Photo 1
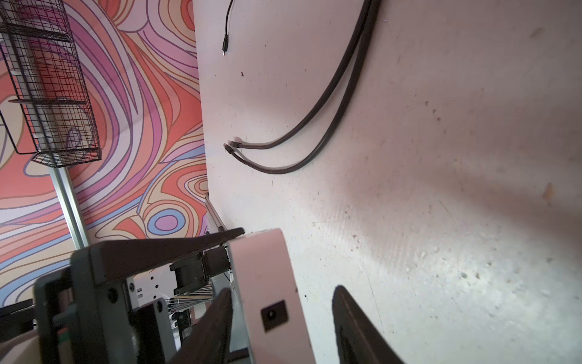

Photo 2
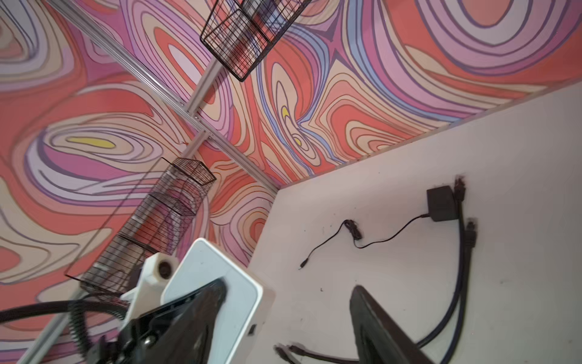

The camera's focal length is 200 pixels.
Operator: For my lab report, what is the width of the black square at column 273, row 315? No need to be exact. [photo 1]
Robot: around 1 centimetre
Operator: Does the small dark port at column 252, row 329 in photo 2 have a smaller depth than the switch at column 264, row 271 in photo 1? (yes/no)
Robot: no
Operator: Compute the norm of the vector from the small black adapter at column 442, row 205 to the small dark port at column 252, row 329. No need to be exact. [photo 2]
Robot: around 35 centimetres
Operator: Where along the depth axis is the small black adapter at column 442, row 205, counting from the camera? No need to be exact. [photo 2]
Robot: around 34 centimetres
